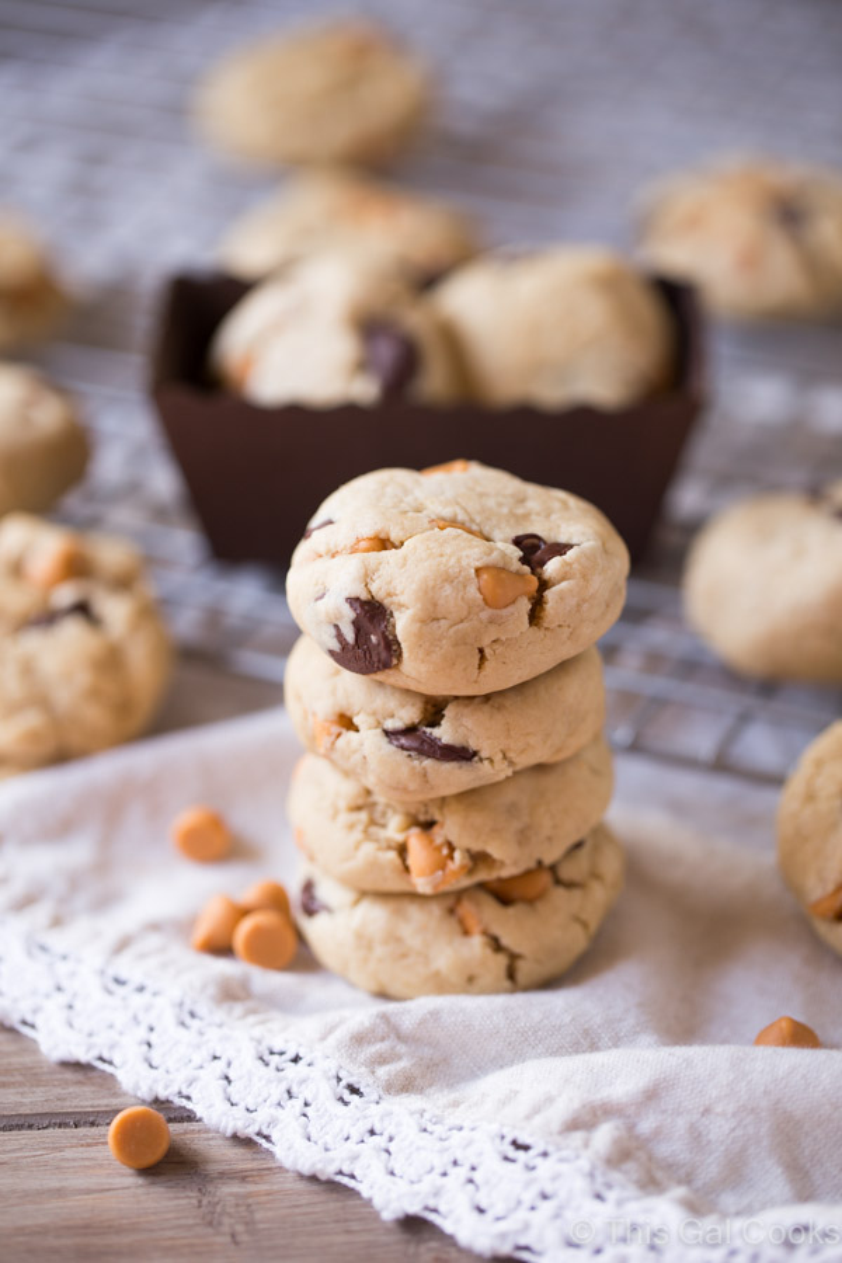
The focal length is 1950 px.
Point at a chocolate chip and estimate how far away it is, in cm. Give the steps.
Location: (428, 745)
Opposite edges: (383, 733), (475, 758)
Size in pixels = √((475 - 383)² + (758 - 733)²) = 95 px
Actual size ≈ 1.6 cm
Depth = focal length × actual size / size in pixels = 1950 × 1.6 / 95 = 32.8 cm
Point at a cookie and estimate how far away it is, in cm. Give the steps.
Location: (455, 578)
Opposite edges: (286, 578), (626, 573)
Size in pixels = √((626 - 286)² + (578 - 573)²) = 340 px
Actual size ≈ 5.5 cm
Depth = focal length × actual size / size in pixels = 1950 × 5.5 / 340 = 31.5 cm
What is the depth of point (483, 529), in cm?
32.1
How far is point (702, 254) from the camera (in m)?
0.550
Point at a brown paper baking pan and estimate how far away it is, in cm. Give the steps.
Location: (350, 442)
Opposite edges: (164, 430), (682, 442)
Size in pixels = √((682 - 164)² + (442 - 430)²) = 518 px
Actual size ≈ 11.5 cm
Depth = focal length × actual size / size in pixels = 1950 × 11.5 / 518 = 43.3 cm
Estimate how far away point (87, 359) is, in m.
0.554
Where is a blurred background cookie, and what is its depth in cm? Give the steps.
Location: (347, 226)
Opposite edges: (229, 229), (473, 226)
Size in pixels = √((473 - 229)² + (229 - 226)²) = 244 px
Actual size ≈ 7.0 cm
Depth = focal length × actual size / size in pixels = 1950 × 7.0 / 244 = 55.9 cm
